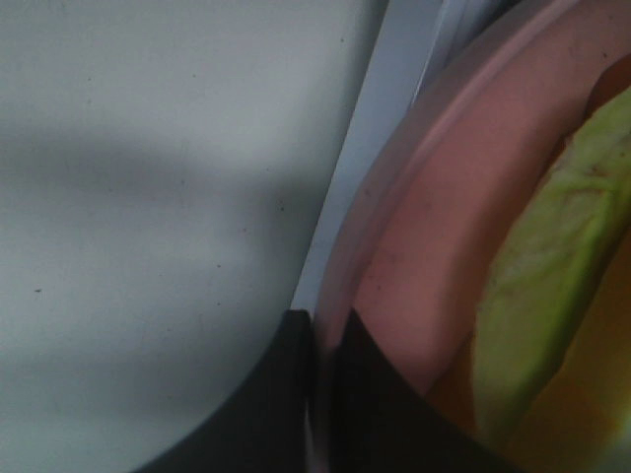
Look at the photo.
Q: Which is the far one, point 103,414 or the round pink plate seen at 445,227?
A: The farther one is point 103,414.
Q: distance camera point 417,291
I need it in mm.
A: 127mm.
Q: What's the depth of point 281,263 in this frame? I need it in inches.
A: The camera is 7.9in from point 281,263.
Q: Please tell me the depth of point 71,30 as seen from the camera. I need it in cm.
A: 14.3cm, roughly.
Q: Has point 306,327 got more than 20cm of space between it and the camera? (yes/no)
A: No.
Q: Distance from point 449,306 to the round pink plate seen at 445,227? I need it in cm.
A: Estimated: 2.3cm.
